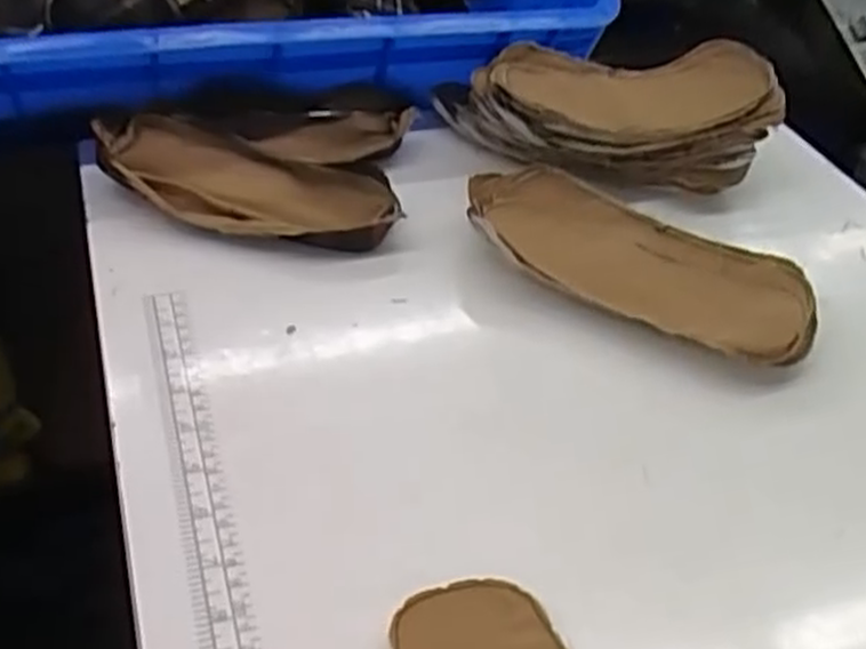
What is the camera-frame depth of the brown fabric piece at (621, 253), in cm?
52.1
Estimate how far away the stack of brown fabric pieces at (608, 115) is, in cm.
61.5
